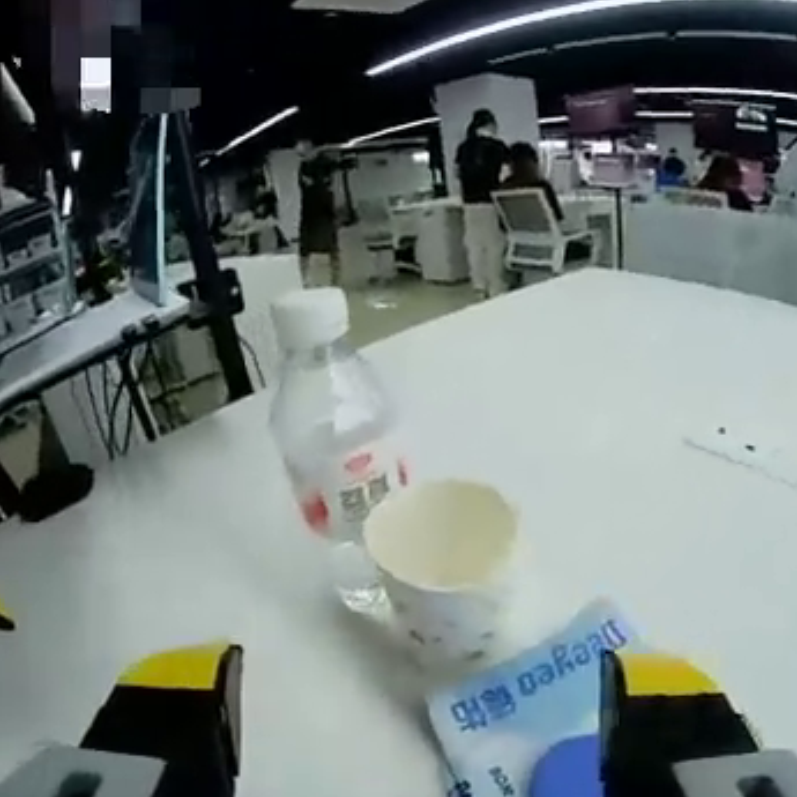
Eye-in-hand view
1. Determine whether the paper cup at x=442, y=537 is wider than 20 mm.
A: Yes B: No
A
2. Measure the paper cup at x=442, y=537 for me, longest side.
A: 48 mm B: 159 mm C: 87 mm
C
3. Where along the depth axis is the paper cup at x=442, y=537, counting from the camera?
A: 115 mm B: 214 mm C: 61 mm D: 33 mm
B
